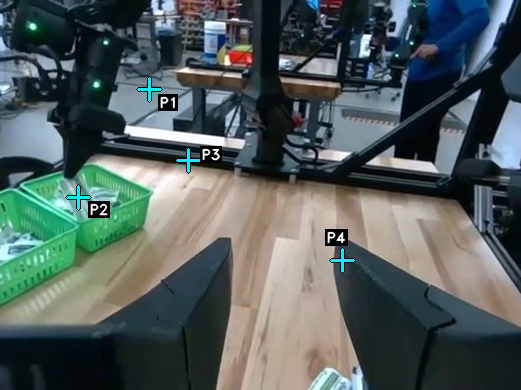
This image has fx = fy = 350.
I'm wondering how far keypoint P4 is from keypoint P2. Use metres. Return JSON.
{"value_m": 0.47}
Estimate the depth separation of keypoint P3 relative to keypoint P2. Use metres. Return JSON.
{"value_m": 0.24}
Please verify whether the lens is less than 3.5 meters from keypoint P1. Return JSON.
{"value": false}
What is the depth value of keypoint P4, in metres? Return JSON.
{"value_m": 0.10}
